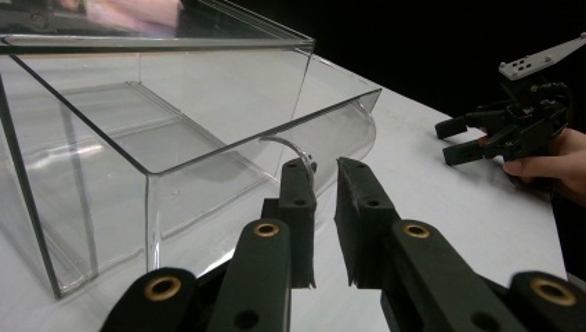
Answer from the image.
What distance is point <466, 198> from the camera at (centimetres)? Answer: Looks like 31.7 centimetres.
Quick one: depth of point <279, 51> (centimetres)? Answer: Around 17.3 centimetres.
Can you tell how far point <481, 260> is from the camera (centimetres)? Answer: Point <481, 260> sits about 23.8 centimetres away.
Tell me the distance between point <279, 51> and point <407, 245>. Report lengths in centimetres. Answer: Estimated: 14.1 centimetres.
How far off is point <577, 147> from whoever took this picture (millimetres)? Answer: Maybe 338 millimetres.
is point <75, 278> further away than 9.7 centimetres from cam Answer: Yes
